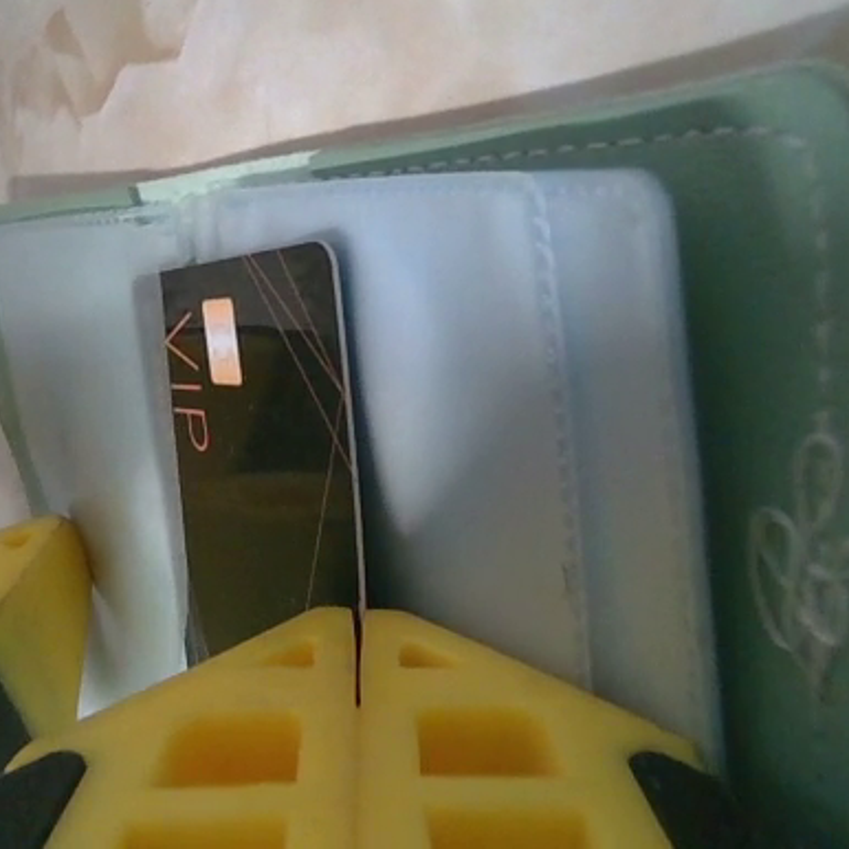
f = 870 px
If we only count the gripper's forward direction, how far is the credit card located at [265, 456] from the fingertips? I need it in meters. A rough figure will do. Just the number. 0.02
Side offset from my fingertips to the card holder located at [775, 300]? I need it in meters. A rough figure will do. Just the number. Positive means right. 0.03
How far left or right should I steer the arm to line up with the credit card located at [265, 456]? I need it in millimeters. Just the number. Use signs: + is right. -12
